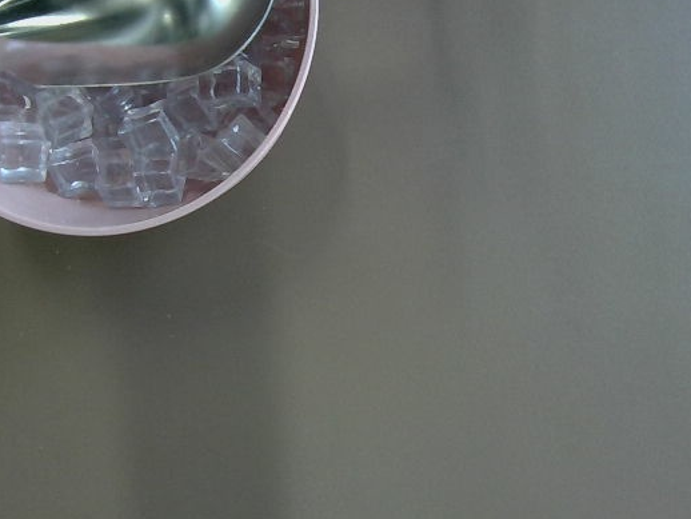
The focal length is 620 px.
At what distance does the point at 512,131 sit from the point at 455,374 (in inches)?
5.70

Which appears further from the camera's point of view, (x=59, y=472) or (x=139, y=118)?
(x=59, y=472)

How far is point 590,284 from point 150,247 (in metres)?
0.258

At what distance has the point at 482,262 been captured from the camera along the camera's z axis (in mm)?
359

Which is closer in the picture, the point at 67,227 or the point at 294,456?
the point at 67,227

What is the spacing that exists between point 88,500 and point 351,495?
0.514ft

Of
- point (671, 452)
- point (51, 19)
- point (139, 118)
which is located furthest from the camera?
point (671, 452)

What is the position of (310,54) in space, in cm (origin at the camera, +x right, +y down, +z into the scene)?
(-1.5, -9.0, 26.7)

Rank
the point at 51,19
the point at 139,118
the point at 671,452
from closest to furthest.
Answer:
the point at 51,19 < the point at 139,118 < the point at 671,452

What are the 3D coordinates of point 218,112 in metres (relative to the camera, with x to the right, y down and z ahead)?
(-0.062, -0.072, 0.299)

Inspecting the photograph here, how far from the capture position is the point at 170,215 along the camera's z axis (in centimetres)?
27.0

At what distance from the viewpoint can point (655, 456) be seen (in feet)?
1.171

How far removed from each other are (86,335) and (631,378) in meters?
0.320

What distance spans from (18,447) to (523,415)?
0.300 meters

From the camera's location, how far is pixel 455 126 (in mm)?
358

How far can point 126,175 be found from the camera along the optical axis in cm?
31.4

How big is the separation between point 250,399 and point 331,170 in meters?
0.143

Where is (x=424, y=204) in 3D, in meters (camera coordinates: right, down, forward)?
(0.046, -0.032, 0.360)

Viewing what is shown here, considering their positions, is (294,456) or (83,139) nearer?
(83,139)

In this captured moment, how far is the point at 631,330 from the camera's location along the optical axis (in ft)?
1.169

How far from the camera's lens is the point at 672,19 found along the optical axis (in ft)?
1.158

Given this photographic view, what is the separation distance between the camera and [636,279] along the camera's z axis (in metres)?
0.356

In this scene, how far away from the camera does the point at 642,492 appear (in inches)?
14.07
